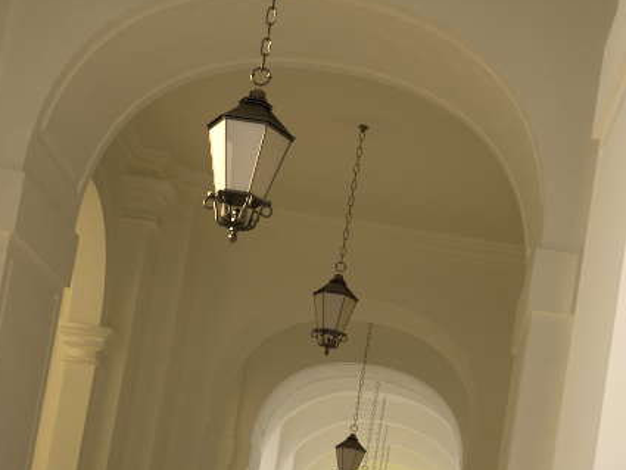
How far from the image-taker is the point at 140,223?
1619cm

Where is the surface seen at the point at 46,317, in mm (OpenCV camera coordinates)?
(-2041, 642, 10104)

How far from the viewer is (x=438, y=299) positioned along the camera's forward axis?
17.5 meters

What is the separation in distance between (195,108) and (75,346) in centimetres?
313

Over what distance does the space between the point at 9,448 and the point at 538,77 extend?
462 cm

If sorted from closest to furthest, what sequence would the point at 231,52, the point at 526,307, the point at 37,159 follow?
the point at 526,307 < the point at 37,159 < the point at 231,52

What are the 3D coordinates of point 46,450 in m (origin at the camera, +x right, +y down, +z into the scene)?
(-3.21, 2.56, 15.51)

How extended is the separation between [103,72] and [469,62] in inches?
105

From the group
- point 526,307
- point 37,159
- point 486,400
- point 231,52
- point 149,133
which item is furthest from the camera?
point 486,400

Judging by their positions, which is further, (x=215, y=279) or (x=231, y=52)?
(x=215, y=279)

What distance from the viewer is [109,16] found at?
9561 mm

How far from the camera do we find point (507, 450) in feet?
29.3

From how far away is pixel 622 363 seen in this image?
4079 millimetres

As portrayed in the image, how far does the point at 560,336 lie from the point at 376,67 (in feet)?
9.68

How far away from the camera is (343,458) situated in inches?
776

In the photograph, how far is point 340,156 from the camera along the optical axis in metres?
15.5

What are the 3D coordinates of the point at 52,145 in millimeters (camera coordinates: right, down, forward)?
(-1887, -617, 9849)

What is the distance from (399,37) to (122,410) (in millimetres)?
7571

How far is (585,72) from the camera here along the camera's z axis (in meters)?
9.20

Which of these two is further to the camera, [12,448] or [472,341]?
[472,341]

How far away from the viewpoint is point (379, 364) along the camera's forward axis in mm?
21895

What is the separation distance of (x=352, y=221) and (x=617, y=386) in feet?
44.9

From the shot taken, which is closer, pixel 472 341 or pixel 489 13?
pixel 489 13
